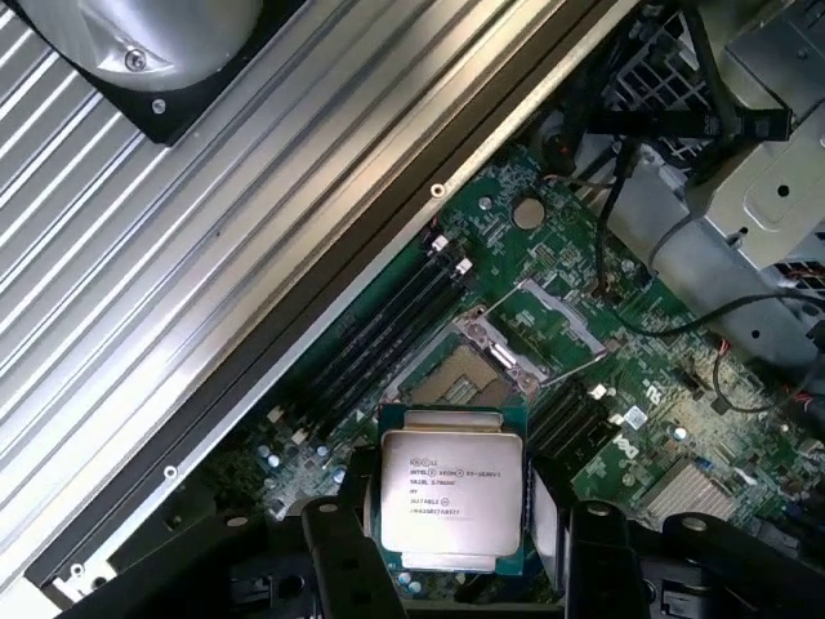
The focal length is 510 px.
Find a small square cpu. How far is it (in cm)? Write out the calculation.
Position in the image: (451, 503)
Edge pixels: (448, 570), (454, 407)
Apparent size = √((454 − 448)² + (570 − 407)²) = 163 px
True size ≈ 4.4 cm
Distance = focal length × true size / apparent size = 510 × 4.4 / 163 = 13.8 cm
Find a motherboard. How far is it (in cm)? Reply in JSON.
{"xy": [597, 393], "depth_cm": 31.3}
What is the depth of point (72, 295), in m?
0.354
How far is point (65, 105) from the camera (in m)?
0.348
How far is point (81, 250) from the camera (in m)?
0.353
